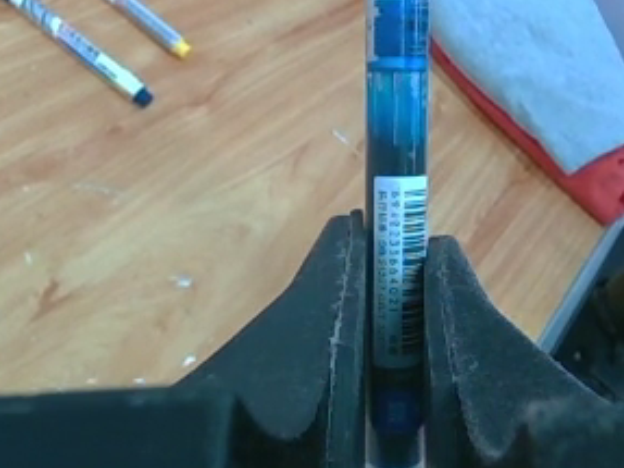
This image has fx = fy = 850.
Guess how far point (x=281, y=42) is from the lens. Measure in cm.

57.7

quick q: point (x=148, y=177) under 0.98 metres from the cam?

Yep.

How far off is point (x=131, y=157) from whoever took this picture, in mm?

476

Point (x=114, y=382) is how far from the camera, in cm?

40.5

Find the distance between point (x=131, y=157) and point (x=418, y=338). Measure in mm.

400

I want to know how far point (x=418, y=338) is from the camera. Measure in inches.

3.8

